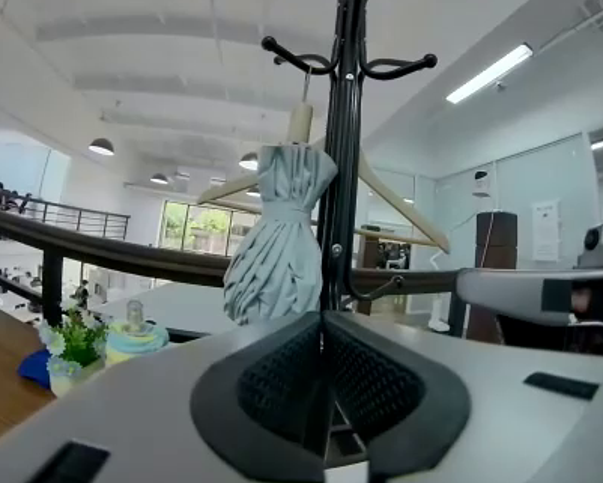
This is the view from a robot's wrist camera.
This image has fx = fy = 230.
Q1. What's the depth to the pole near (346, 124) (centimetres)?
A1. About 28.0 cm from the camera.

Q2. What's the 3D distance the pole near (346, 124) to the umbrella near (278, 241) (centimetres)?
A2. About 18.7 cm.

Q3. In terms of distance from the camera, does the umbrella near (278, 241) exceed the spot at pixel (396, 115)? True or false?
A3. False.

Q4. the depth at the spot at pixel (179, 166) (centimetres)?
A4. Maybe 599.3 cm.

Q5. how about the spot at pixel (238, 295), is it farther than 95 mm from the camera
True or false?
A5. True.

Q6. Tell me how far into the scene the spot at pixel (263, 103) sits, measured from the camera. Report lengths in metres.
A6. It's roughly 3.809 m from the lens.

